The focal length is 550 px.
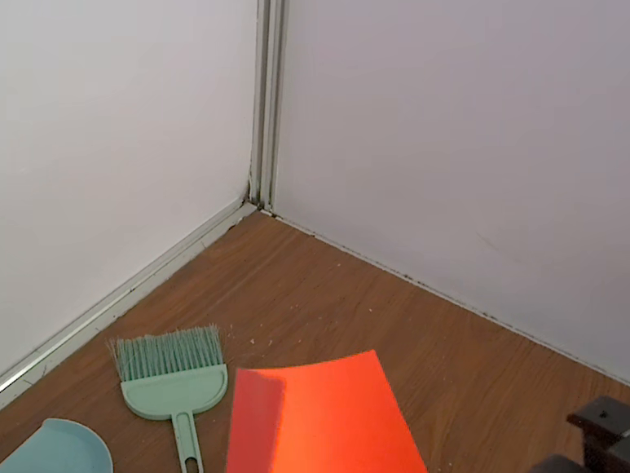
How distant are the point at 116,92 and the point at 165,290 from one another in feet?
0.792

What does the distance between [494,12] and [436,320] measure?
1.079 feet

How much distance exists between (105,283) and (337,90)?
377 mm

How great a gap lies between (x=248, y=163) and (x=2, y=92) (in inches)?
16.54

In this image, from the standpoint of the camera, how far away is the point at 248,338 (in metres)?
0.658

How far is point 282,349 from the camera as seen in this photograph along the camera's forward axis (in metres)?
0.653

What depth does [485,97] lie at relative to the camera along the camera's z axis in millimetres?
660

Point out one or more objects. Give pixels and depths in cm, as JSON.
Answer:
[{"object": "green hand brush", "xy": [174, 373], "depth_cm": 58.6}]

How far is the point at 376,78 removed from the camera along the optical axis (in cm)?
71.2

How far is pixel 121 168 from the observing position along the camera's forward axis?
62.6 cm

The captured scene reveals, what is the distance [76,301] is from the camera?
62.6 cm

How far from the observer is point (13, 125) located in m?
0.488

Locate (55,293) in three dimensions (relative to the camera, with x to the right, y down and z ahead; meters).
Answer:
(-0.301, 0.062, 0.594)

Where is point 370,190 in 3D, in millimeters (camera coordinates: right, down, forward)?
(70, -52, 786)

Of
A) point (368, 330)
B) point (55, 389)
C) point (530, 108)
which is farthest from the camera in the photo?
point (368, 330)

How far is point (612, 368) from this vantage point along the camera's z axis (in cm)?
71.9

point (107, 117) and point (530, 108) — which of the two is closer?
point (107, 117)

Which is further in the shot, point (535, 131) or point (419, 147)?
point (419, 147)
